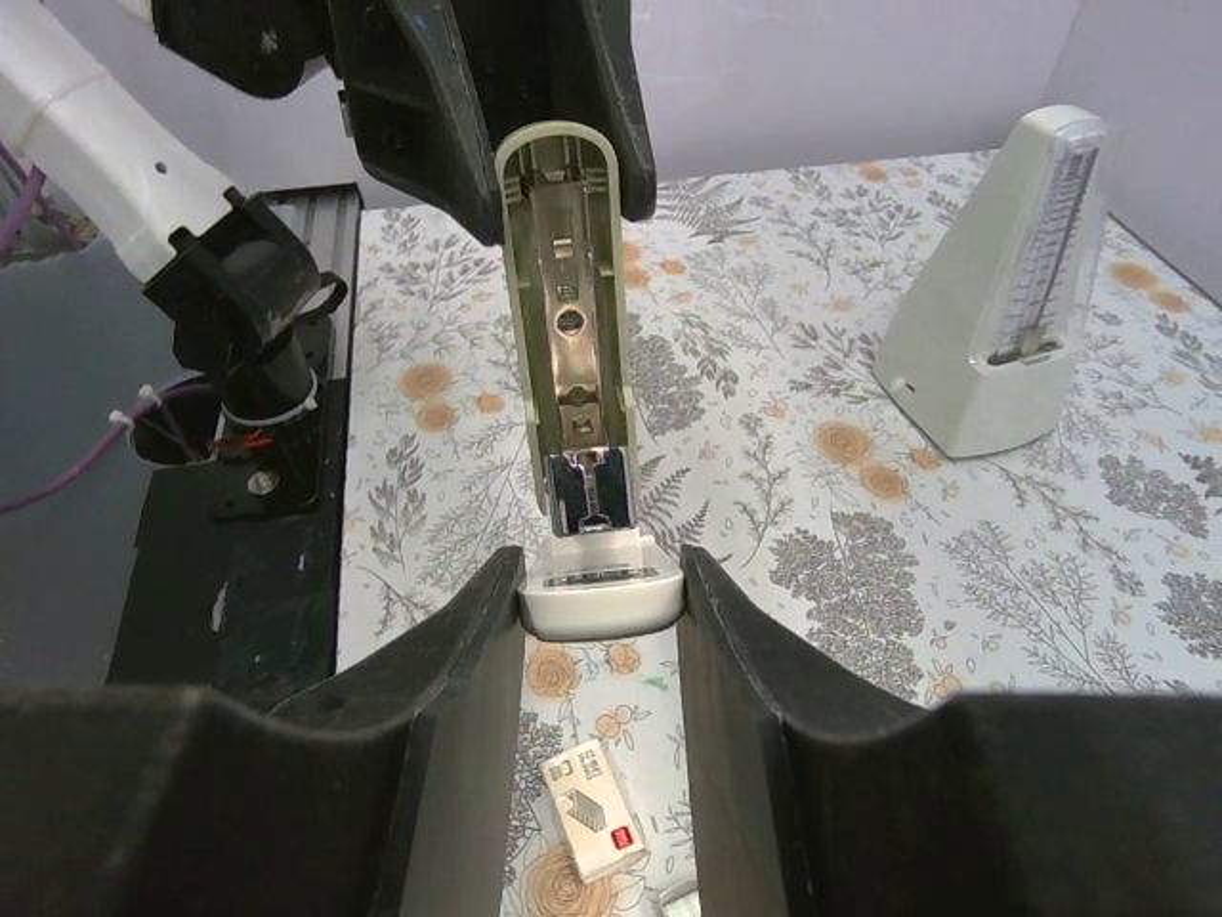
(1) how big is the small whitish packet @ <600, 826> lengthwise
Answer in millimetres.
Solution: 56 millimetres
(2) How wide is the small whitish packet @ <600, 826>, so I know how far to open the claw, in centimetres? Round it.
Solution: 3 centimetres
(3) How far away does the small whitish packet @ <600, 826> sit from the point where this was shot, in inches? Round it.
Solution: 13 inches
